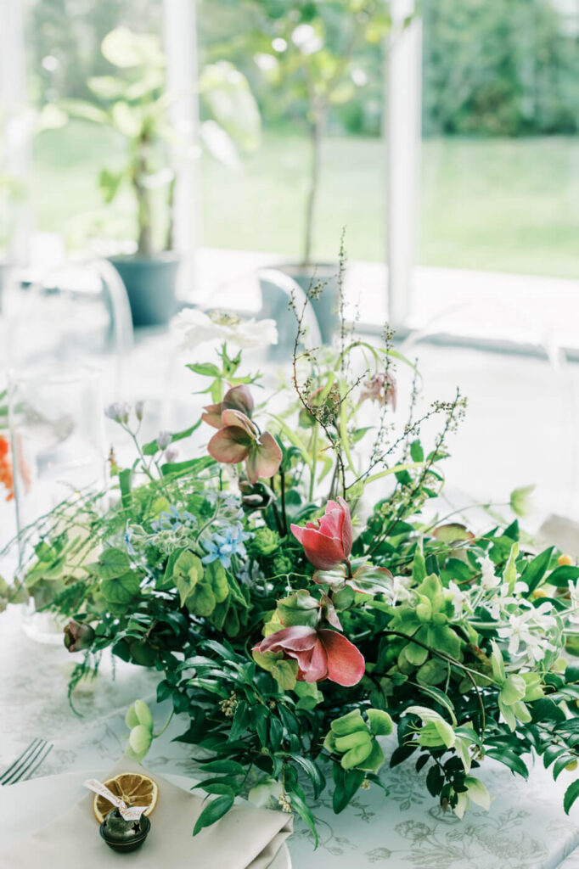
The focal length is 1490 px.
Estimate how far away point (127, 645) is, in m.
1.157
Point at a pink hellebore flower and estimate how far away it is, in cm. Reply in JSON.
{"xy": [317, 654], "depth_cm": 106.9}
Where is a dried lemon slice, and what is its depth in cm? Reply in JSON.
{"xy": [127, 793], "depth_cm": 112.3}
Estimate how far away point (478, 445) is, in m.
1.539
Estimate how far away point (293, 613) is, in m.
1.076
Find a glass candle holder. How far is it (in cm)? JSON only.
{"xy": [53, 464], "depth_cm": 135.1}
